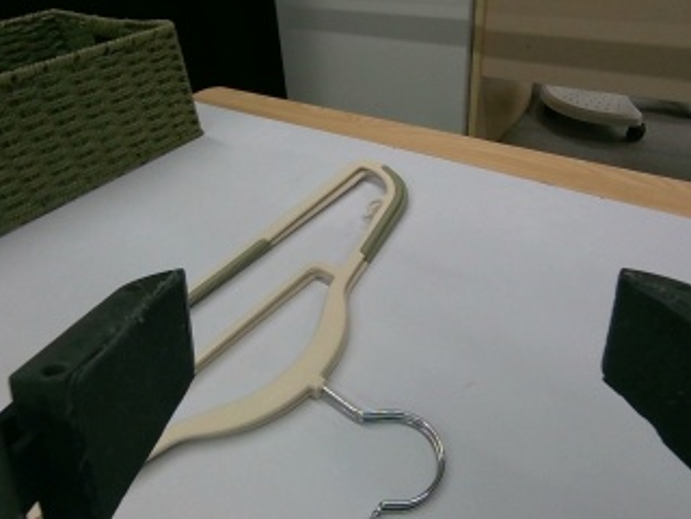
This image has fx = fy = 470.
does the camera sit more than 20 centimeters from point <301, 331>
=> Yep.
does the camera sit more than 50 centimeters from point <182, 414>
=> Nope.
does the camera sit more than 20 centimeters from point <480, 280>
=> Yep.
does the camera sit more than 10 centimeters from point <670, 260>
=> Yep.
